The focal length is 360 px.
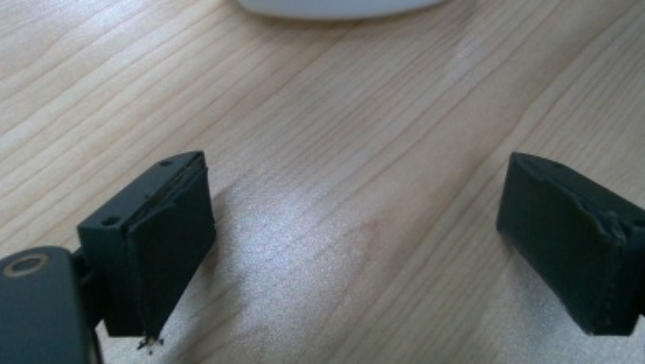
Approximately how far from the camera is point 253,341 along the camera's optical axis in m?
0.090

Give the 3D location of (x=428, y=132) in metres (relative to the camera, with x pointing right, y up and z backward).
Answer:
(0.034, 0.016, -0.115)

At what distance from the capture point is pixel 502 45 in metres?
0.130

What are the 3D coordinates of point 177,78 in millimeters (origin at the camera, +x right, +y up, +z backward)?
(-50, 36, -124)

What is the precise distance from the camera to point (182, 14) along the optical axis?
5.37 inches

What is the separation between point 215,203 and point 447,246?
0.222ft

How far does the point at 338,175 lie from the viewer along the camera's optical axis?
0.109 m

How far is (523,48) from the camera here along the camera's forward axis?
0.129 meters

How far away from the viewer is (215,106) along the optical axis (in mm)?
119

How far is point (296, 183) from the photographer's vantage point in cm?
10.8

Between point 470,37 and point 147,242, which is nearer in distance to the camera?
point 147,242

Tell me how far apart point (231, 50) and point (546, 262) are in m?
0.117

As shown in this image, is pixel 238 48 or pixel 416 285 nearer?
pixel 416 285

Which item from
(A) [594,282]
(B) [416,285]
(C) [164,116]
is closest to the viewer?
(A) [594,282]

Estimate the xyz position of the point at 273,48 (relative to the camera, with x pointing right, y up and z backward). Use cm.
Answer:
(-1.8, 4.8, -12.9)

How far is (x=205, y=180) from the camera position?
3.43 inches

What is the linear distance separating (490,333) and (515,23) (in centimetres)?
11.4

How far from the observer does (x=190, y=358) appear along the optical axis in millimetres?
89

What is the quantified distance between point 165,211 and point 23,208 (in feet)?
0.212

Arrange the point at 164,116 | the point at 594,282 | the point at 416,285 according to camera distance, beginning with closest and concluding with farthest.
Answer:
the point at 594,282 → the point at 416,285 → the point at 164,116

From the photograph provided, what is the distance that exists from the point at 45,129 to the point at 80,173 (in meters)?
0.022

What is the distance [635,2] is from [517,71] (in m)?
0.067

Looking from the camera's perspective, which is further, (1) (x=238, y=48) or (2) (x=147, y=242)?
(1) (x=238, y=48)
